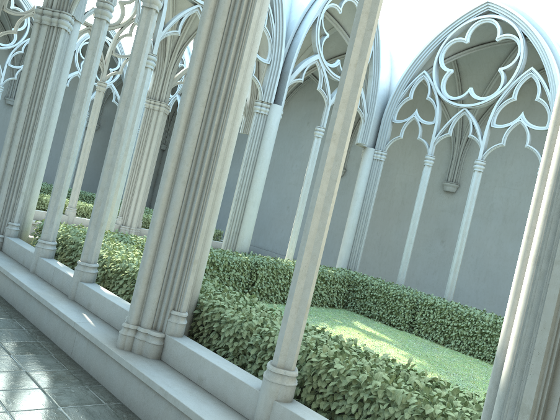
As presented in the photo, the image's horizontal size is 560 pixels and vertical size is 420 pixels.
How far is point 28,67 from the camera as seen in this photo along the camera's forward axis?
8300 millimetres

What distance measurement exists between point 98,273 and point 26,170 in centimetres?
258

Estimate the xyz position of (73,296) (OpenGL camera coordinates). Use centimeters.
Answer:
(-235, -99, -625)

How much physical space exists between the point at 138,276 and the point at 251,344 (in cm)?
120

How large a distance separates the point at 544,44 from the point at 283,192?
1253 centimetres

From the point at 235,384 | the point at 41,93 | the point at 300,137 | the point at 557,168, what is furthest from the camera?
the point at 300,137

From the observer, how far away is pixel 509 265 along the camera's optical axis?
15543 mm

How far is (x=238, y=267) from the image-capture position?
1044cm

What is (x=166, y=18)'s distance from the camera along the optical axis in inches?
572

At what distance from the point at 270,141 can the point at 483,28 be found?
6.53 meters

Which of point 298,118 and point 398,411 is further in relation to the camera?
point 298,118

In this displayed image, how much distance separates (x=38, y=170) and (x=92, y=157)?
19397 millimetres

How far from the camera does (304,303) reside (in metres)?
3.90

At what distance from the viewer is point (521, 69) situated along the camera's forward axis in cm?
1193

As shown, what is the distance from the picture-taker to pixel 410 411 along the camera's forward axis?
3.55 meters

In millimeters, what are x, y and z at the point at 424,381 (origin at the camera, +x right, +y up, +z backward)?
(1118, -1329, -4269)

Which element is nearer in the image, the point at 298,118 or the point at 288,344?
the point at 288,344

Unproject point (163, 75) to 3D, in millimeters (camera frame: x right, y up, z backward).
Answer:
(-3155, 3625, -14844)

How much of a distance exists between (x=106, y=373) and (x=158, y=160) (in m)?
25.5

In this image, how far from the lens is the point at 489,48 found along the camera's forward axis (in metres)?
15.2

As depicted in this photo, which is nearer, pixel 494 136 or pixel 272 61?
pixel 272 61

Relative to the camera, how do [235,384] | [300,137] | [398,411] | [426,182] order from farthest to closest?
[300,137] > [426,182] > [235,384] > [398,411]

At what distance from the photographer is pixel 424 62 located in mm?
13796
